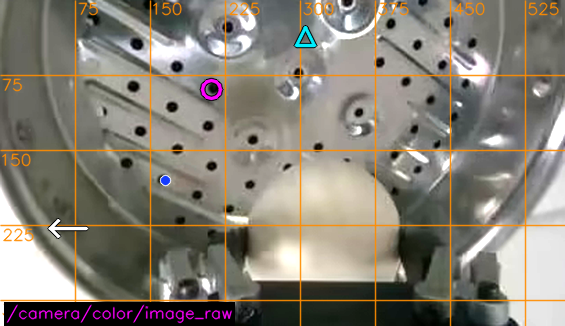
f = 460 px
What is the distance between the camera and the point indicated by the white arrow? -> Depth: 8.7in.
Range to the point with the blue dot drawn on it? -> I'd say 11.7in.
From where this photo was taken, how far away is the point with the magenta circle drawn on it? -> Its depth is about 10.8in.
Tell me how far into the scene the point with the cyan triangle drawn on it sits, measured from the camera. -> Close to 10.6in.
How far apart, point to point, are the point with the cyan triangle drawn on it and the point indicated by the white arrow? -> Somewhere around 6.6in.
